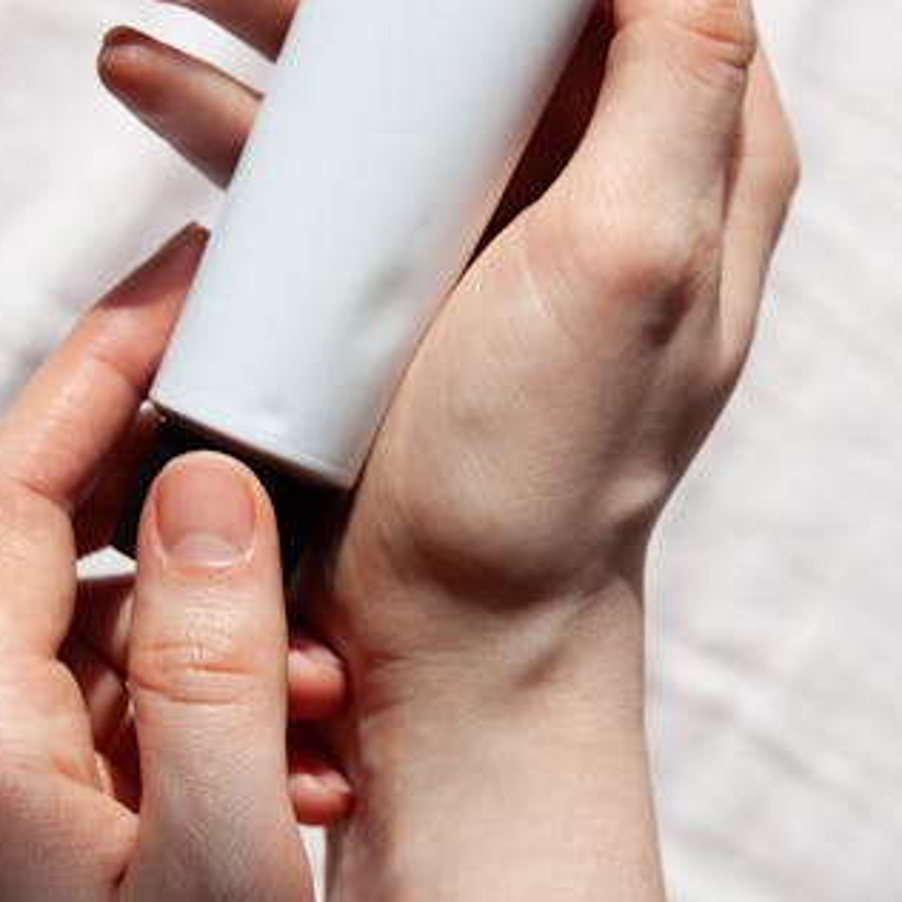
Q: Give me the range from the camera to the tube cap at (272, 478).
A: 0.535 m
